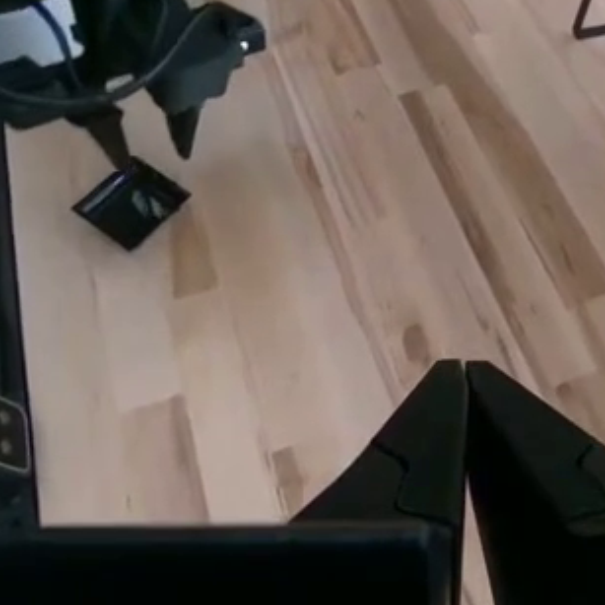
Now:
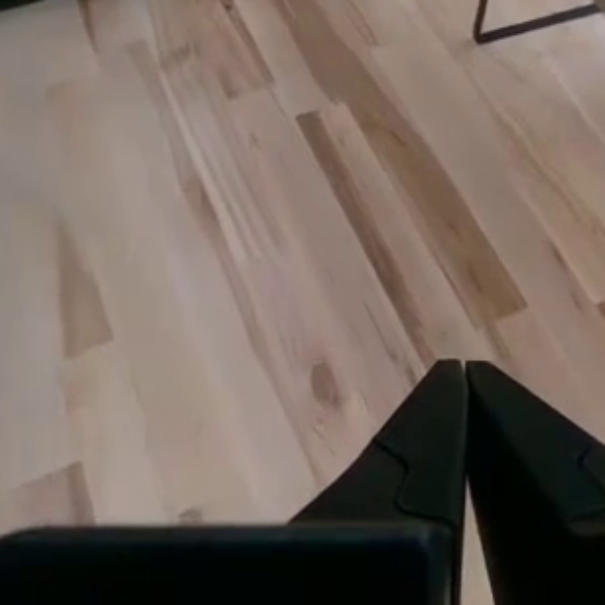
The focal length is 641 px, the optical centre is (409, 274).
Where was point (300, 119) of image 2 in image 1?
[403, 97]
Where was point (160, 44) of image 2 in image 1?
[274, 20]
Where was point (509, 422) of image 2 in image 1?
on the gripper
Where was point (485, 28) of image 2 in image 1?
[586, 24]
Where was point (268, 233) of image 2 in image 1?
[369, 200]
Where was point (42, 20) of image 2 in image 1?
out of view
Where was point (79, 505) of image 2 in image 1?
[180, 435]
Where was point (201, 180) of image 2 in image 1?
[307, 146]
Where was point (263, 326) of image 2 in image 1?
[360, 285]
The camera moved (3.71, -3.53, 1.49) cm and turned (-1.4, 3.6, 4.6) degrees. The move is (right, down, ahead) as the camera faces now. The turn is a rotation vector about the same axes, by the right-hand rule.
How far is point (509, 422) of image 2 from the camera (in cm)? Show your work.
Same point in image 1: it moves with the camera, so can't triangulate
Depth by eye ≈ 7.9 cm
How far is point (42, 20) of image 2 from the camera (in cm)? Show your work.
Same point in image 1: out of view, so can't triangulate
Depth by eye ≈ 56.8 cm
